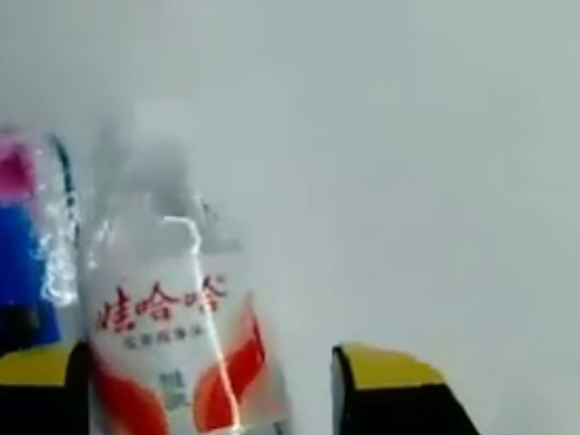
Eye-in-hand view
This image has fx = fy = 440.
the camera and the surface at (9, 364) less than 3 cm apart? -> No.
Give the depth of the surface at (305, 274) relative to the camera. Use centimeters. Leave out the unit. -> 17.6
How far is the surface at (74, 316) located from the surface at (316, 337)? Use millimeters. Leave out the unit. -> 90
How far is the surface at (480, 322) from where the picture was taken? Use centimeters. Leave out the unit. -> 18.2
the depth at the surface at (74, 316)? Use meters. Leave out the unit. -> 0.146
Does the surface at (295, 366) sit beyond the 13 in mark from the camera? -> No.
